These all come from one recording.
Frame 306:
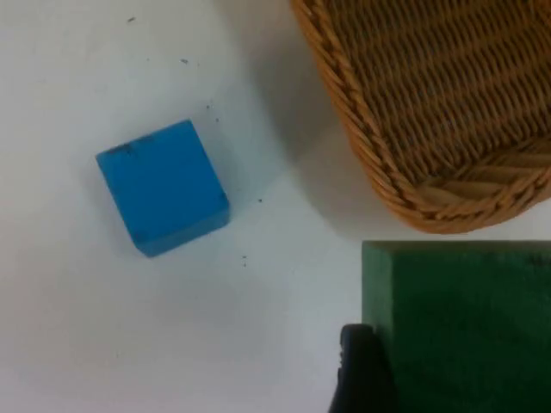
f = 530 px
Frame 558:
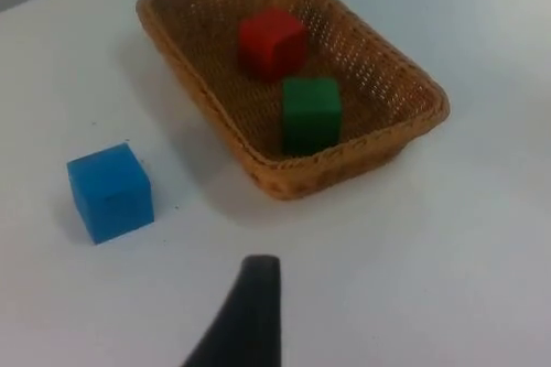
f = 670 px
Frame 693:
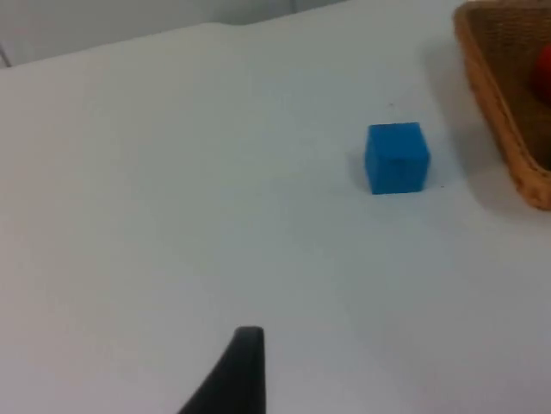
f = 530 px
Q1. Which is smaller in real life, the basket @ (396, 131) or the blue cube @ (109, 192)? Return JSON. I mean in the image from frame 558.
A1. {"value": "blue cube"}

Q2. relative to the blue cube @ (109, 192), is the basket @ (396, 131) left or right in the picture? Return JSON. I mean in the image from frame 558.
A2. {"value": "right"}

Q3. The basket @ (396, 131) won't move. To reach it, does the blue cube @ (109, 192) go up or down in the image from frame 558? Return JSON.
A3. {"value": "up"}

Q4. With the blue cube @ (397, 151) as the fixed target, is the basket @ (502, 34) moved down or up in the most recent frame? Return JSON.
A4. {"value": "down"}

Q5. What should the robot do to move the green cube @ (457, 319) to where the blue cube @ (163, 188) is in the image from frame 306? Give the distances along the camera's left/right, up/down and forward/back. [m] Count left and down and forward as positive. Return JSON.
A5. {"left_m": 0.088, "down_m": -0.032, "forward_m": 0.162}

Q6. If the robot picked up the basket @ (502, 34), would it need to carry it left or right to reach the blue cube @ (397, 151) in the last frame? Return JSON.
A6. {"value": "left"}

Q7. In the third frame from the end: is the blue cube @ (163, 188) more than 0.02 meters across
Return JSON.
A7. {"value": true}

